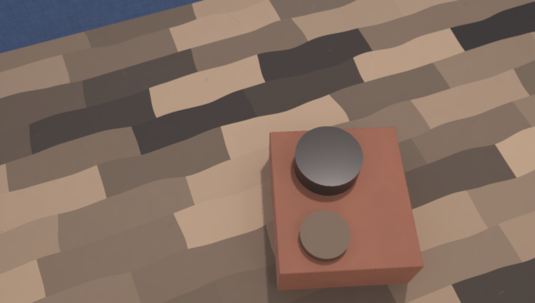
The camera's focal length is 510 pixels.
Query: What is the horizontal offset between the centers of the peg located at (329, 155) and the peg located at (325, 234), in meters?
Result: 0.05
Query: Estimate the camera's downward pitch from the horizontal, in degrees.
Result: 61
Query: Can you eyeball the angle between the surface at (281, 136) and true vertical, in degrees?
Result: 90
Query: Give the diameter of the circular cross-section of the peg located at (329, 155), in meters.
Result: 0.05
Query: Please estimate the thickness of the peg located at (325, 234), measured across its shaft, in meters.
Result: 0.03
